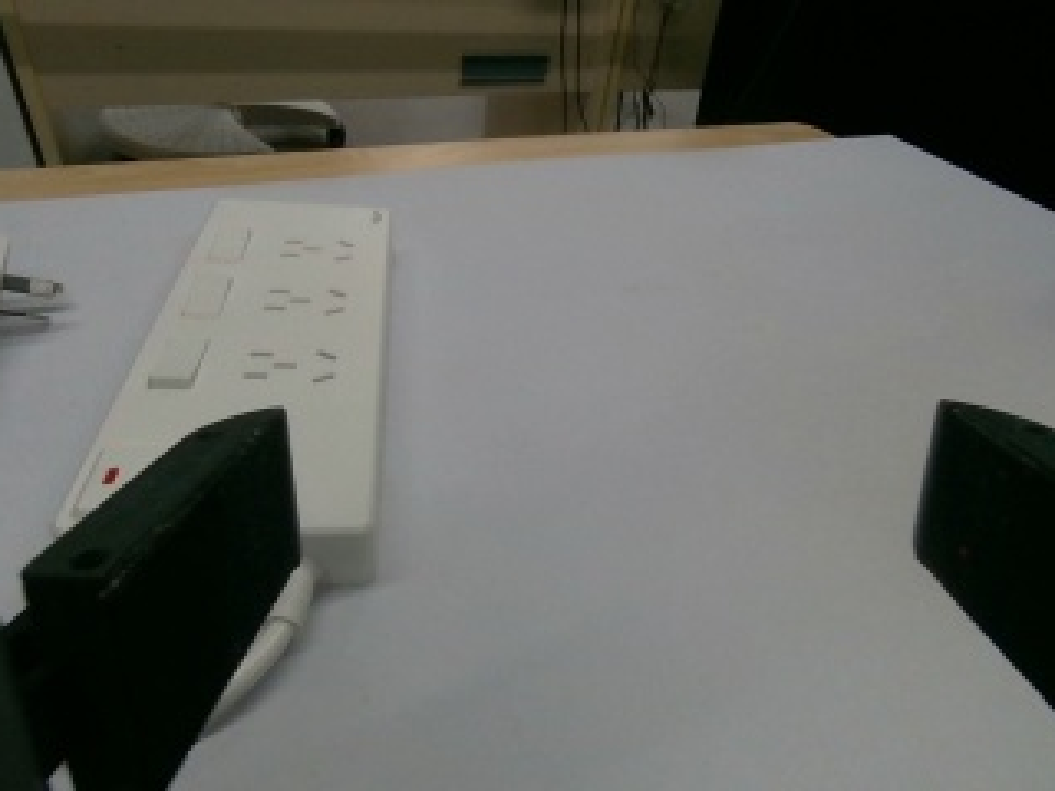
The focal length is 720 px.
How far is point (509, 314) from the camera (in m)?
0.351
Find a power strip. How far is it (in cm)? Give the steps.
Pixel: (265, 337)
Endpoints: (127, 379), (380, 397)
Apparent size = √((380 − 127)² + (397 − 379)²) = 254 px
Actual size ≈ 8.6 cm
Distance from the camera = focal length × actual size / apparent size = 720 × 8.6 / 254 = 24.4 cm
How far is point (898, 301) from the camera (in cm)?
41.4
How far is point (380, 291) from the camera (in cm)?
30.5
